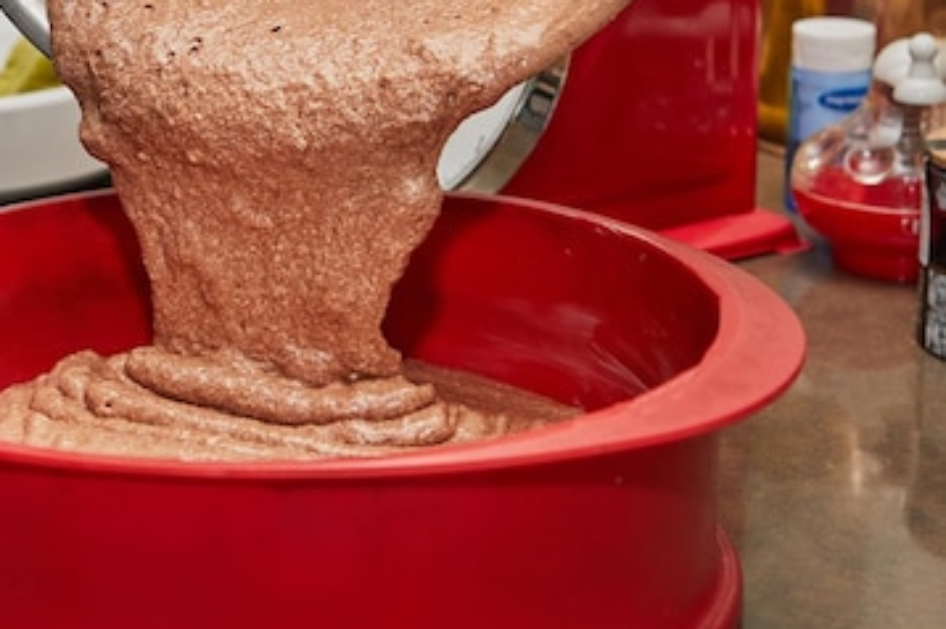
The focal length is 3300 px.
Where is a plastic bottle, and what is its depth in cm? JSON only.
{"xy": [825, 77], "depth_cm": 126.9}
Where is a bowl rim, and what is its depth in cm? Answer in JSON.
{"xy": [638, 421], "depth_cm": 85.4}
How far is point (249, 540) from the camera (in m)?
0.845
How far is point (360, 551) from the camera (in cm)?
84.7
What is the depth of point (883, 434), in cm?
106.4
